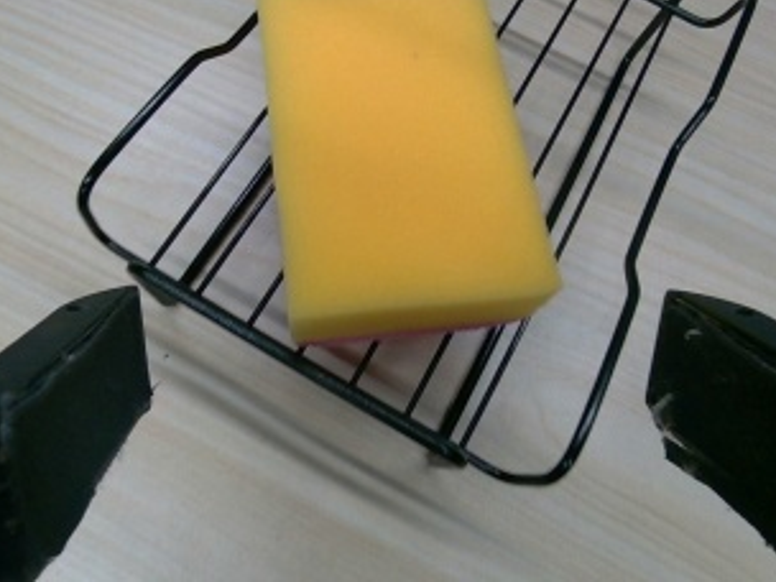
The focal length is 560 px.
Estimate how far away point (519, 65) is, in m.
0.24
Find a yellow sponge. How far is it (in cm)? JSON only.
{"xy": [419, 256], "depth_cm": 14.0}
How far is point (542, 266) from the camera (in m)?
0.14
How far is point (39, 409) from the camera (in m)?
0.06
